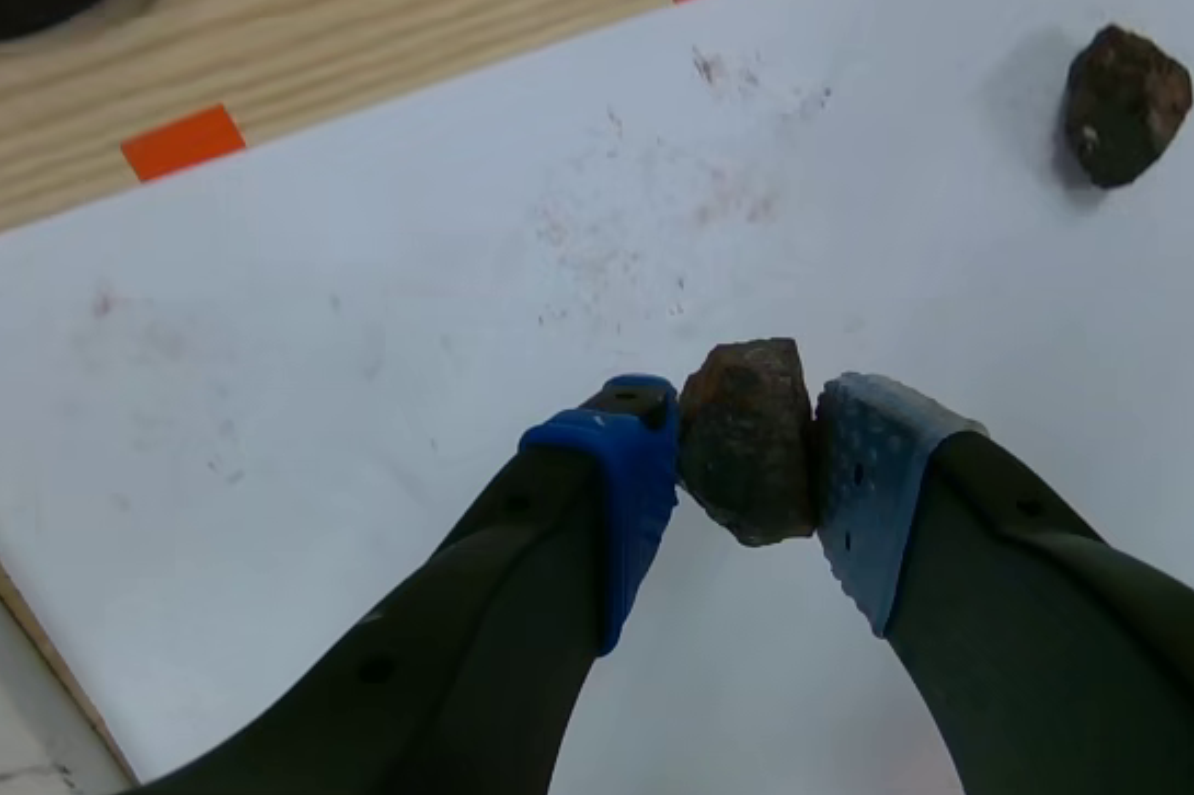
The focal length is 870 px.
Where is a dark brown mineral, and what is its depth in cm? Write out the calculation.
Pixel: (1127, 90)
Endpoints: (1070, 73), (1166, 145)
Size in pixels = sqrt((1166 - 1070)**2 + (145 - 73)**2) = 120 px
Physical size ~ 2.3 cm
Depth = focal length * physical size / size in pixels = 870 * 2.3 / 120 = 16.7 cm
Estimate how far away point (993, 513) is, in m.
0.094
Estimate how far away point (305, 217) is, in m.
0.159
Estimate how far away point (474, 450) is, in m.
0.177
